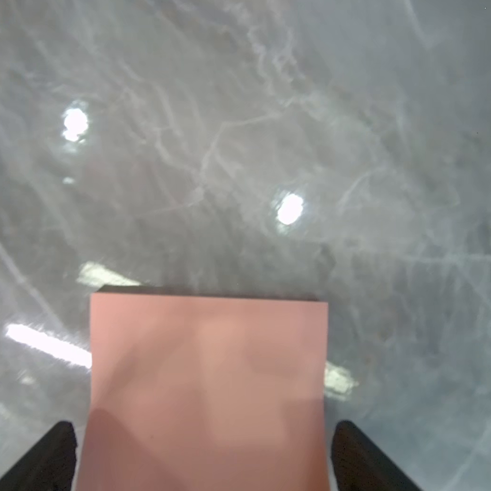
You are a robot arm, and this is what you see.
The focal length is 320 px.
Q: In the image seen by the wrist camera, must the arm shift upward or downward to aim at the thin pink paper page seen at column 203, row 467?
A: down
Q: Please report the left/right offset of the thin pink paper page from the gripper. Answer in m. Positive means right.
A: -0.001
